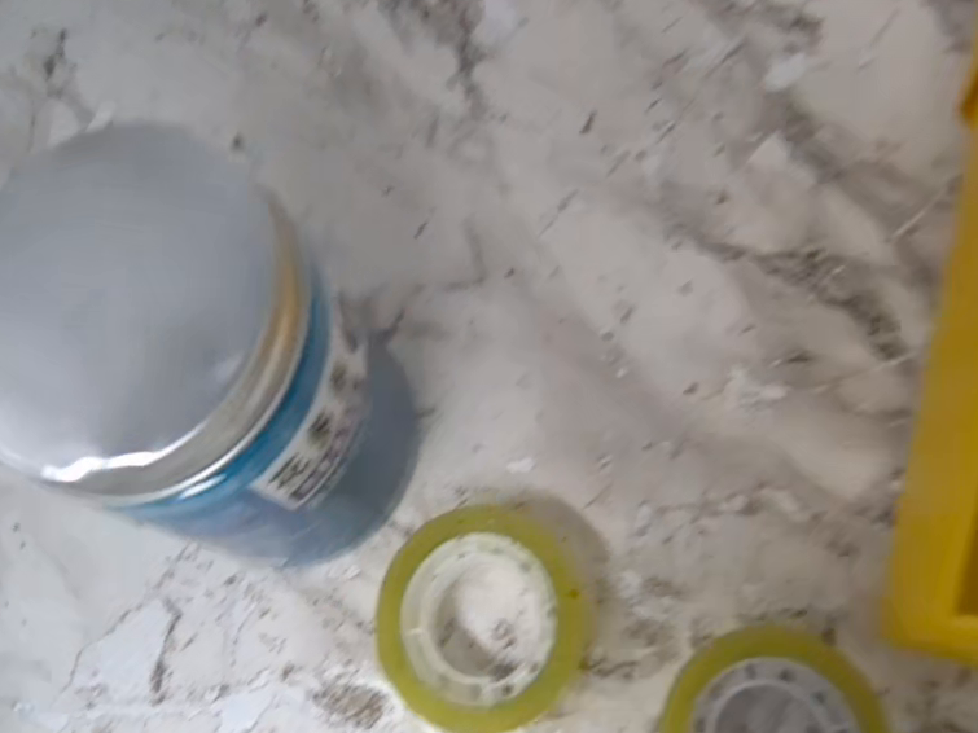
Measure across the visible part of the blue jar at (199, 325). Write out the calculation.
Real span ≈ 5.5 cm
Opposite edges: (124, 512), (255, 187)
Span in pixels = √((255 - 124)² + (512 - 187)²) = 350 px
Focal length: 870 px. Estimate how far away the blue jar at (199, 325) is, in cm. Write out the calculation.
Distance from the camera = focal length × real span / span in pixels = 870 × 5.5 / 350 = 13.7 cm
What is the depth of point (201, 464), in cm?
14.5
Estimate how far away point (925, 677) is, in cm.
19.3
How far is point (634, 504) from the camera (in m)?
0.210
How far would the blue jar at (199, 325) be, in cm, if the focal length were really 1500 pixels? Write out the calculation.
Distance from the camera = focal length × real span / span in pixels = 1500 × 5.5 / 350 = 23.6 cm
